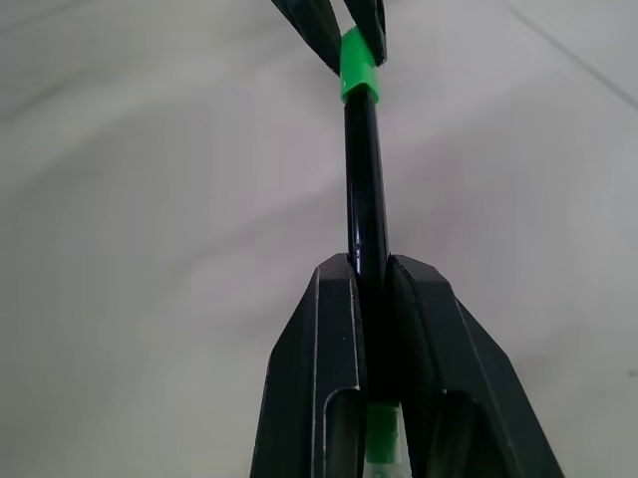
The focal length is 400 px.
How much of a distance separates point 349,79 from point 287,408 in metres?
0.096

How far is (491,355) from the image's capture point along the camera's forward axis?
0.063 m

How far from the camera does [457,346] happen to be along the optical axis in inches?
2.45

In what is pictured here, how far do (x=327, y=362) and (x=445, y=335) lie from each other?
0.020 m

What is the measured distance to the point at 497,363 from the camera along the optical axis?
62 mm

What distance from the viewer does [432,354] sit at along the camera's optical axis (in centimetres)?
6.1

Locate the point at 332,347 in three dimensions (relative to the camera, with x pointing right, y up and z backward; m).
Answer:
(0.003, -0.017, -0.063)

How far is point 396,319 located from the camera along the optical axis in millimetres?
81

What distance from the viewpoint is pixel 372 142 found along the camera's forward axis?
0.354 feet

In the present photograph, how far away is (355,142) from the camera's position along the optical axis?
0.108 meters

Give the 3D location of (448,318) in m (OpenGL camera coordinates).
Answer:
(0.023, -0.013, -0.066)

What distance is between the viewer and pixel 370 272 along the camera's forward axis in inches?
3.53

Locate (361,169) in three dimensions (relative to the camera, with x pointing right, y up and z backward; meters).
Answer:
(0.013, 0.018, -0.104)

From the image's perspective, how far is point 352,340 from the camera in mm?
63
